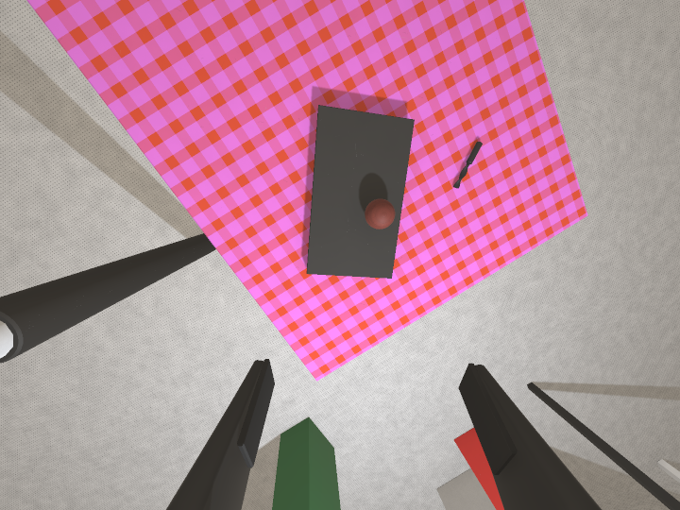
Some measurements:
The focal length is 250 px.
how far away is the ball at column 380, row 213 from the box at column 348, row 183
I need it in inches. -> Approx. 2.7 in.
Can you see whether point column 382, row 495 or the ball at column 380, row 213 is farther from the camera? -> Point column 382, row 495.
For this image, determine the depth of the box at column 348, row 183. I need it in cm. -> Approx. 35.7 cm.
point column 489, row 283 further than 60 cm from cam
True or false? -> True.
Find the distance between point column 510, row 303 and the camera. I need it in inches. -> Approx. 54.9 in.
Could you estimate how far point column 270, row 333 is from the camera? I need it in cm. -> Approx. 125.0 cm.
